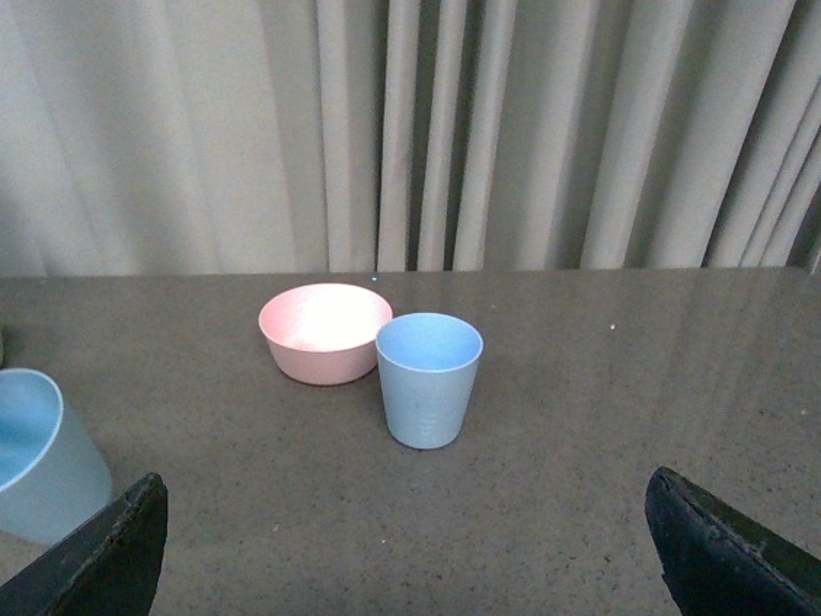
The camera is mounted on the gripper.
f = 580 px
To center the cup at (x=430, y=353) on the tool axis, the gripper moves 4.9 centimeters to the right and 15.8 centimeters down.
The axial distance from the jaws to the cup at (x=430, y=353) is 32.4 centimeters.
